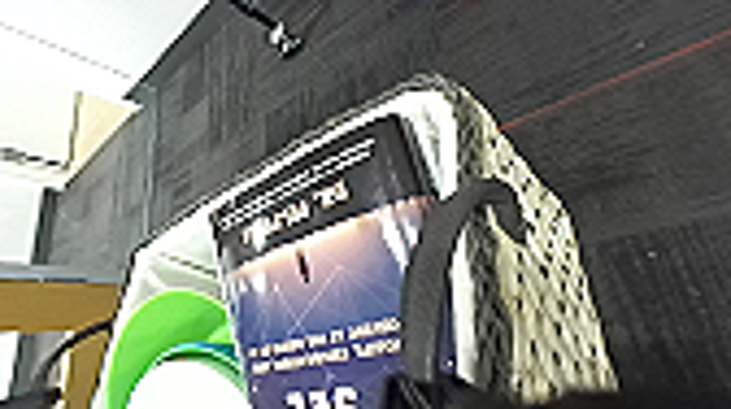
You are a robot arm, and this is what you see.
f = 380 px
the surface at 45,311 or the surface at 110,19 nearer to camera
surface at 45,311
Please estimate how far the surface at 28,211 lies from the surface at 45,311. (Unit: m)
1.89
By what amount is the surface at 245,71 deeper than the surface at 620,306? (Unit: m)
0.82
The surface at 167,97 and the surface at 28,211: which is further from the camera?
surface at 28,211
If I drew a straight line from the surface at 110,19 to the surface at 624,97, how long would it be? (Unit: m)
1.75
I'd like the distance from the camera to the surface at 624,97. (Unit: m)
0.60
